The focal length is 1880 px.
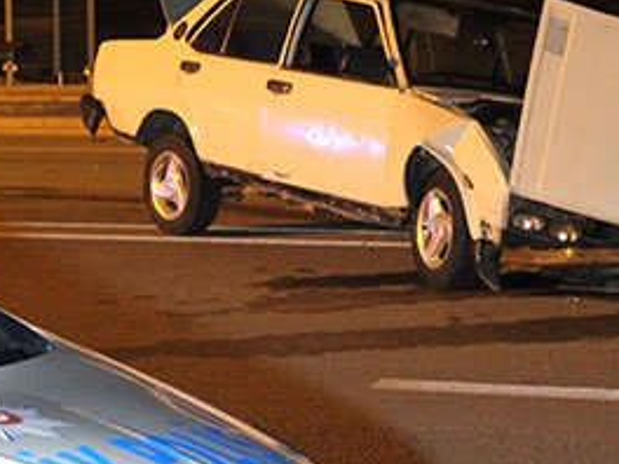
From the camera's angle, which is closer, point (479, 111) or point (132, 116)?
point (479, 111)

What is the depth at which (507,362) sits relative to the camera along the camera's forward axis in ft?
29.2

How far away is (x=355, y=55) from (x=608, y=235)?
2.12 meters

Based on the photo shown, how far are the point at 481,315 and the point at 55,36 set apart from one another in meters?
16.3

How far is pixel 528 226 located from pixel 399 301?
87 centimetres

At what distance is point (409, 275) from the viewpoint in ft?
36.9

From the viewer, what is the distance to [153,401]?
3.74 metres

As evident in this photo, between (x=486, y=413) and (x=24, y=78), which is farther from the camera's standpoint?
(x=24, y=78)

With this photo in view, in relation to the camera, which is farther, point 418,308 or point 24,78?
point 24,78

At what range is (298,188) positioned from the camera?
11803 mm

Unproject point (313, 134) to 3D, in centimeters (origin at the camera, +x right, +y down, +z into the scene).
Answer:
(2, -60, 1156)

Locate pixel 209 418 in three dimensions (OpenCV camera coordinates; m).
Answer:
(-0.20, 0.37, 3.77)

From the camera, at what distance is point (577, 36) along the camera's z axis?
9.78 m

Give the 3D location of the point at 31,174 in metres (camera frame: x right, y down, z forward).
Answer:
(-2.40, -0.50, 16.54)

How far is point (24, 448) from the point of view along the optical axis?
127 inches

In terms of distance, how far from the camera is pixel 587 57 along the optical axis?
9809 millimetres

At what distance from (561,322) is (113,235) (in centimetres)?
407

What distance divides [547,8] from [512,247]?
1350 millimetres

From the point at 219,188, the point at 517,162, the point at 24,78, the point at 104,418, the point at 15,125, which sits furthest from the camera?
the point at 24,78

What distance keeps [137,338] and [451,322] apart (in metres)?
1.64

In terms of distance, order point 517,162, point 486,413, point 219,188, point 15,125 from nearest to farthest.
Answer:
point 486,413
point 517,162
point 219,188
point 15,125

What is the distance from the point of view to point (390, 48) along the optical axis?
11.2 m

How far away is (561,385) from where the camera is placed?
8.40m
